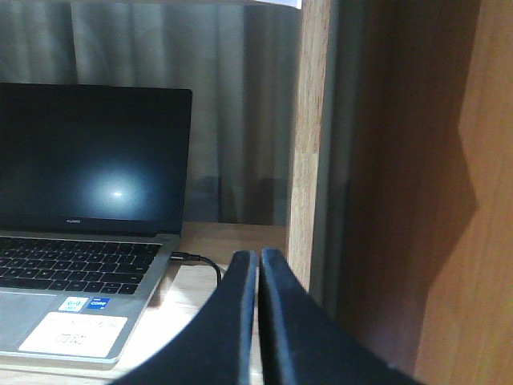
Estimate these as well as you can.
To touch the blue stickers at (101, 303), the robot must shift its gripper 157 mm to the left, 193 mm down and 234 mm forward.
